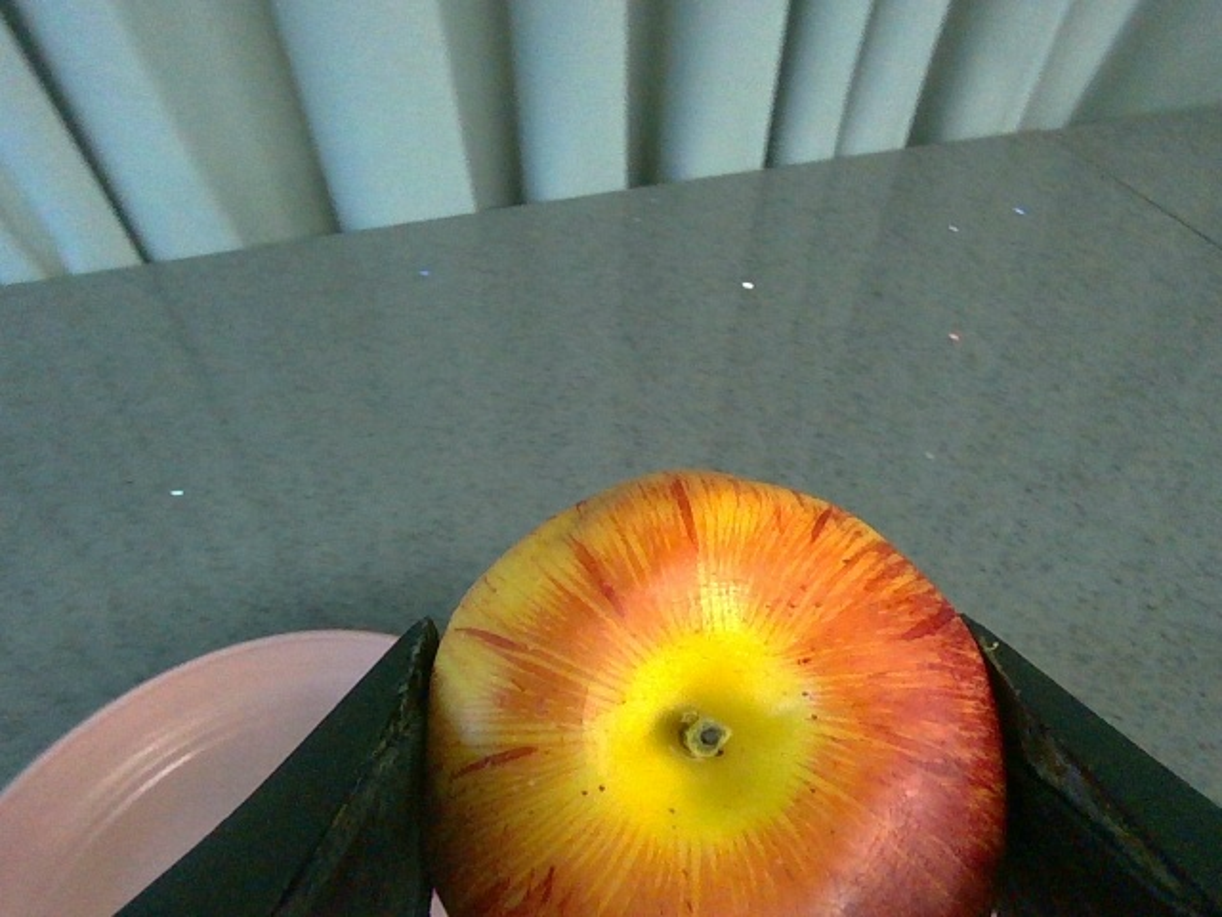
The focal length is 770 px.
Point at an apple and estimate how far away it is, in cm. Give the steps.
Pixel: (707, 702)
Edge pixels: (432, 693), (990, 693)
Span in pixels = 990 − 432 = 558 px
True span ≈ 6.0 cm
Distance from the camera = focal length × true span / span in pixels = 770 × 6.0 / 558 = 8.3 cm
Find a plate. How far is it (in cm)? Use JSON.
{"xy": [128, 791], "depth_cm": 24.8}
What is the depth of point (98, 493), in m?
0.351
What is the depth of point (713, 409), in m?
0.399
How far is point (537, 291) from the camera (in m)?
0.465
